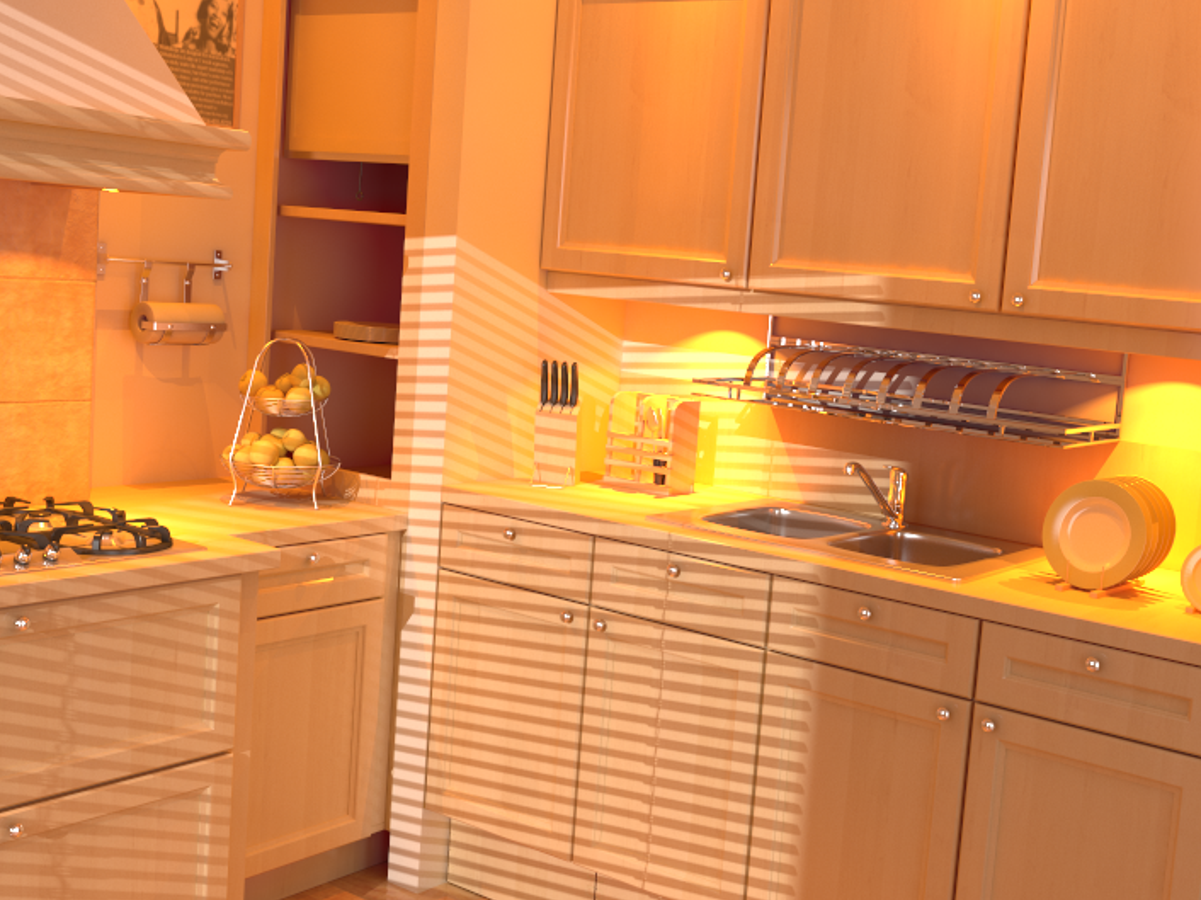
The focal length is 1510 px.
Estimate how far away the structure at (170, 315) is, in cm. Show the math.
Edges: (97, 270), (226, 269)
True size: about 29.9 cm
Size in the image = sqrt((226 - 97)^2 + (270 - 269)^2) = 129 px
Distance from the camera = focal length * true size / size in the image = 1510 * 29.9 / 129 = 350.0 cm
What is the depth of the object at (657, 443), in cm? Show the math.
Edges: (655, 394), (655, 494)
True size: about 24.0 cm
Size in the image = 494 - 394 = 100 px
Distance from the camera = focal length * true size / size in the image = 1510 * 24.0 / 100 = 362.4 cm
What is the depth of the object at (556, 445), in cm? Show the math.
Edges: (557, 405), (555, 485)
True size: about 18.8 cm
Size in the image = sqrt((557 - 555)^2 + (485 - 405)^2) = 80 px
Distance from the camera = focal length * true size / size in the image = 1510 * 18.8 / 80 = 354.9 cm
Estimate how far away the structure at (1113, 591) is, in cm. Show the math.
Edges: (1054, 589), (1149, 591)
True size: about 17.9 cm
Size in the image = sqrt((1149 - 1054)^2 + (591 - 589)^2) = 95 px
Distance from the camera = focal length * true size / size in the image = 1510 * 17.9 / 95 = 284.5 cm
